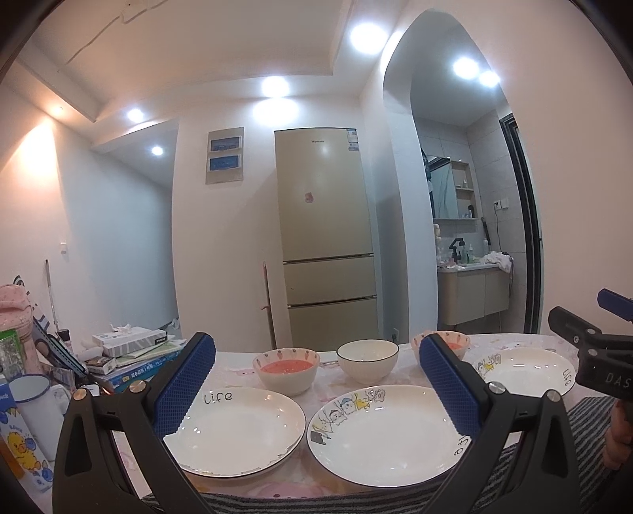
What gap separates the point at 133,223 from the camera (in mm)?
2622

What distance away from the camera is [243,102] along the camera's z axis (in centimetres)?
178.8

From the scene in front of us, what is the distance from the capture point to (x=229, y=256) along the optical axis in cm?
177.8

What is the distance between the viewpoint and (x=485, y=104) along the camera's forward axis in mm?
1510

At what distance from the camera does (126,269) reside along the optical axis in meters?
2.430

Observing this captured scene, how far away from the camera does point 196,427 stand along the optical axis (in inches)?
10.51

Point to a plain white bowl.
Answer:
(368, 360)

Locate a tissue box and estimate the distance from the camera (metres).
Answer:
(131, 348), 0.420 metres

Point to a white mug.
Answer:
(36, 399)

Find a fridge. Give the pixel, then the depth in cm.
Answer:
(328, 237), 135.7 cm

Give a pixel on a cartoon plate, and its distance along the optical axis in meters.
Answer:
(384, 431), 0.252 meters

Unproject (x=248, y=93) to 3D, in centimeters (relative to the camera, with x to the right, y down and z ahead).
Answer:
(-59.0, -151.9, 171.8)

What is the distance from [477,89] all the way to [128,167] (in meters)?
4.128

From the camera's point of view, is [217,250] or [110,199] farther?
[110,199]

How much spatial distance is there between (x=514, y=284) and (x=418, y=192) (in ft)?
4.314

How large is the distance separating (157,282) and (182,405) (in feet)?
12.889

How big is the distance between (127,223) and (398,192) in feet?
10.480

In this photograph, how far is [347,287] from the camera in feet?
4.491

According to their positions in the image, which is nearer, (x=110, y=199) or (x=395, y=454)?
(x=395, y=454)

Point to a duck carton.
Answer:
(20, 447)

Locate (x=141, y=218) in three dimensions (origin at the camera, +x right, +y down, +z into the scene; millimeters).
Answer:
(-2503, -657, 2813)

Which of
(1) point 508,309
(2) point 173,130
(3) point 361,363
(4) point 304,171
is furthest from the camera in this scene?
(2) point 173,130

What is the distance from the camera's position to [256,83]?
5.244 ft
